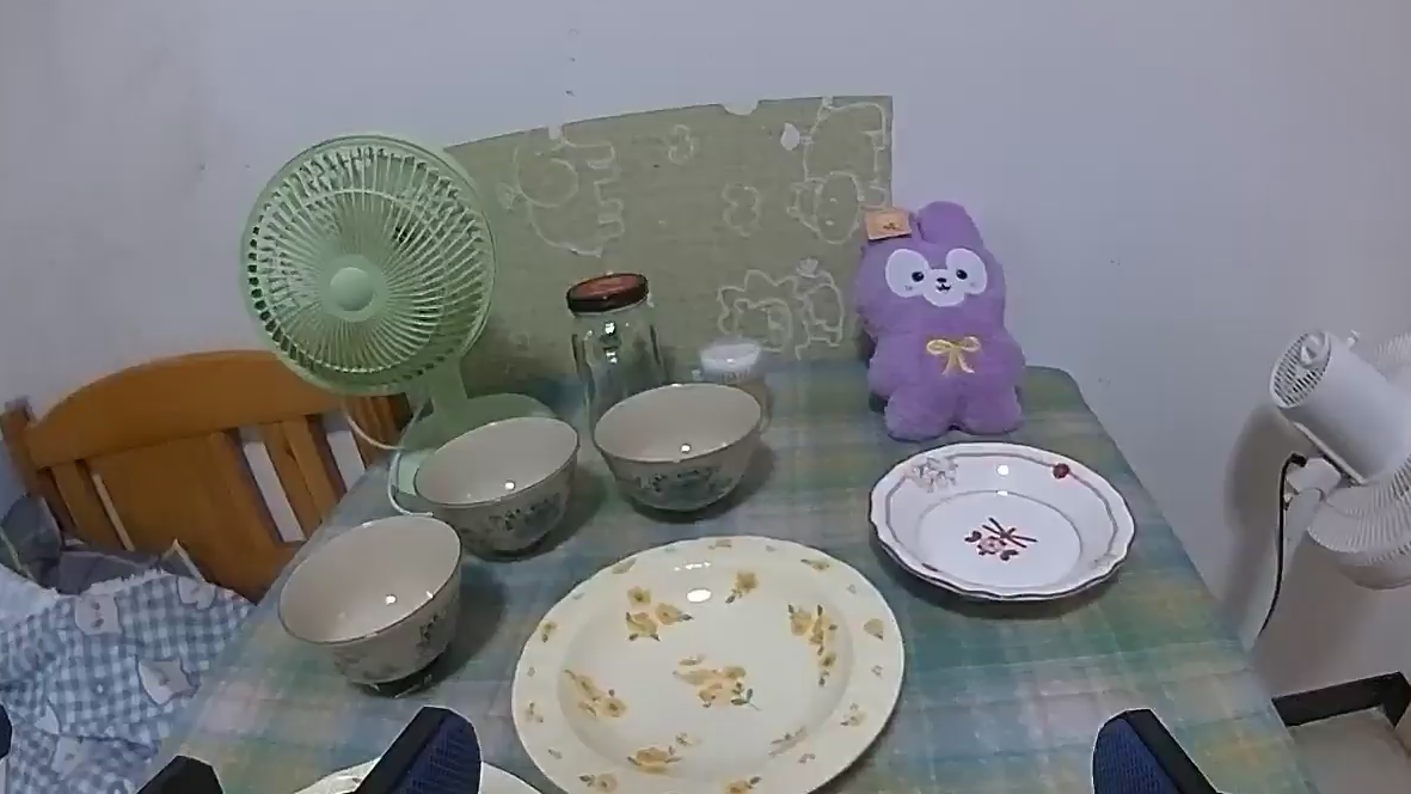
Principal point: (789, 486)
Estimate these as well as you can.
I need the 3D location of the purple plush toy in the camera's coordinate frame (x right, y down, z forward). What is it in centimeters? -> (13.3, -11.6, 59.2)
